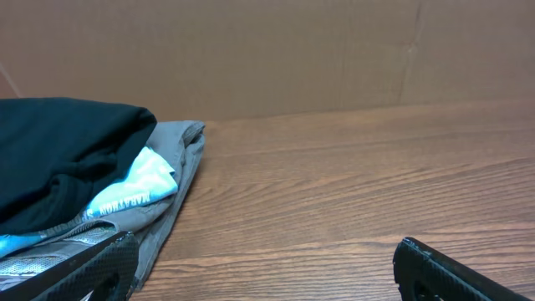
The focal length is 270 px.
how far the dark fabric at x=73, y=140 from gripper fingers
Measure in mm. Tell me briefly. Around 281mm to the dark fabric at x=73, y=140.
